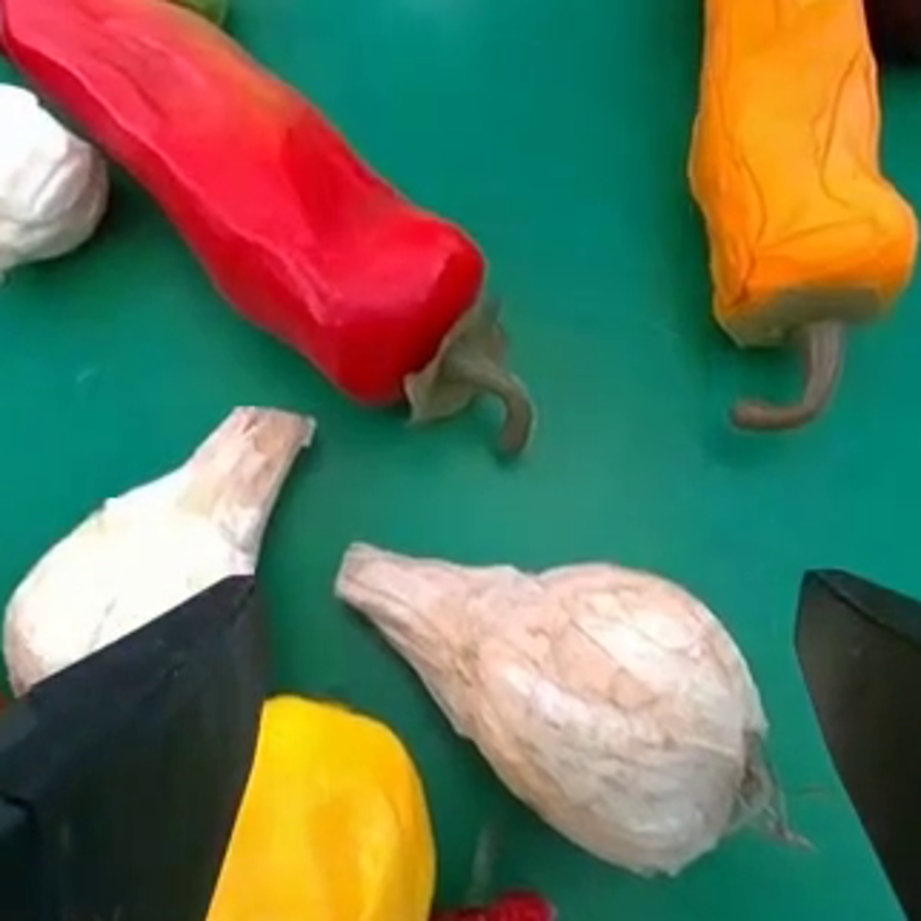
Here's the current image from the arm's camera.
Seen from the wrist camera, the garlic bulb located at 582,679 is offset from the fingertips by 0.010 metres to the right.
Judging by the wrist camera, the tool tip reaches alignment with the garlic bulb located at 582,679 by moving down.
The fingertips would come level with the garlic bulb located at 582,679 after a forward move of 0.015 metres.
